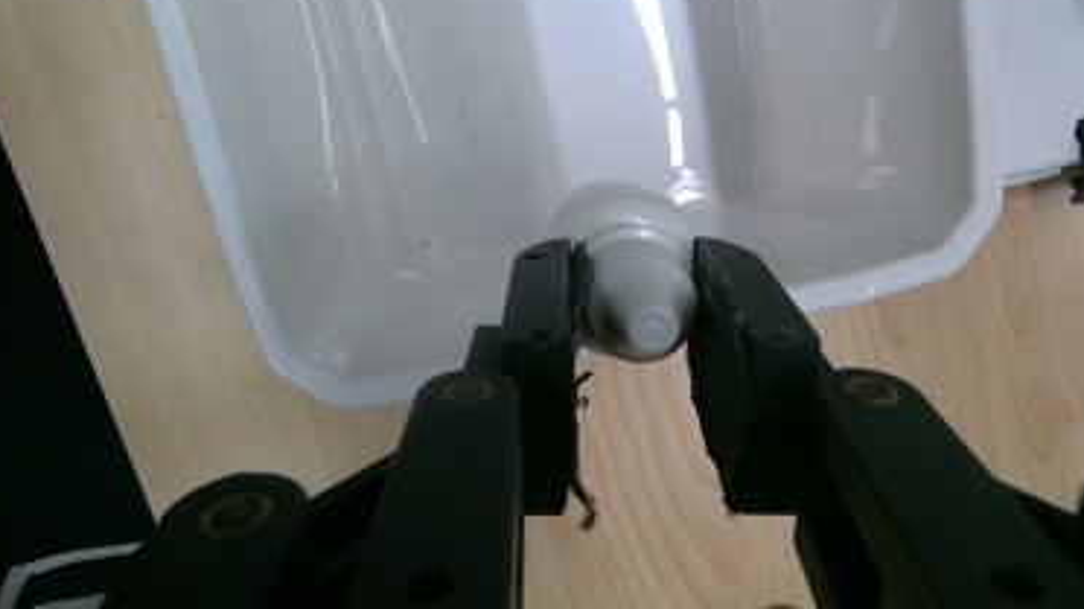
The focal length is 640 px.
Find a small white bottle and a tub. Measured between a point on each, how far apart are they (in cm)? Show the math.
Small white bottle: at (627, 252), depth: about 10.6 cm
Tub: at (403, 129), depth: about 25.7 cm
Offset in the image plane: about 9.5 cm
Depth offset = 25.7 - 10.6 = 15.1 cm
Total distance = sqrt(offset in the image plane^2 + depth offset^2) = sqrt(9.5^2 + 15.1^2) = 17.8 cm
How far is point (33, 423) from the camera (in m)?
0.34
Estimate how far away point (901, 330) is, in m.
0.29
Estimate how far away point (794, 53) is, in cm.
24.3
